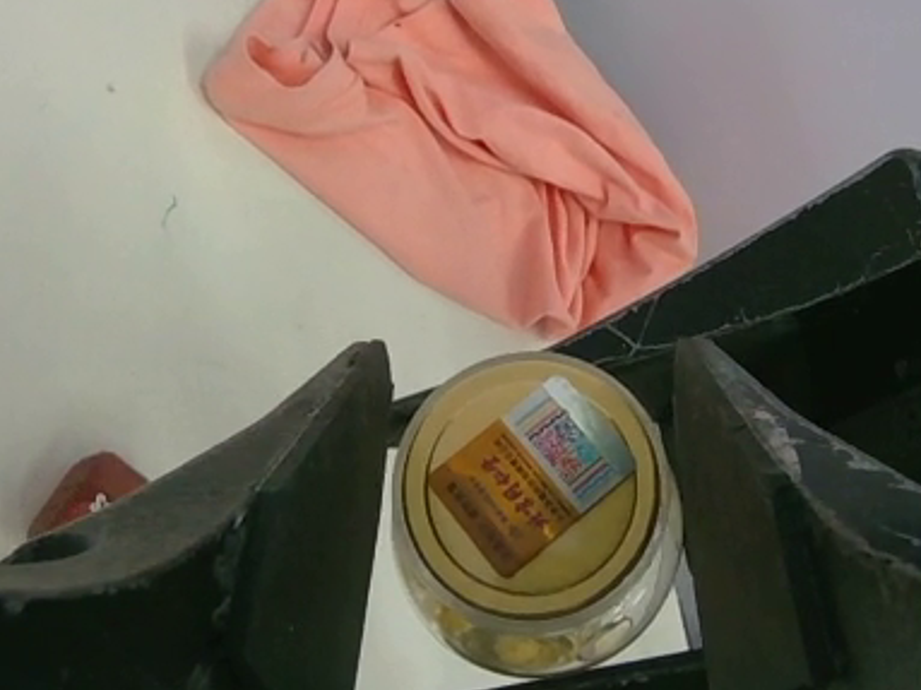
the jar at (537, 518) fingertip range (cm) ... 2.7
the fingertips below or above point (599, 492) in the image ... above
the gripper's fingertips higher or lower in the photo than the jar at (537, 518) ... higher
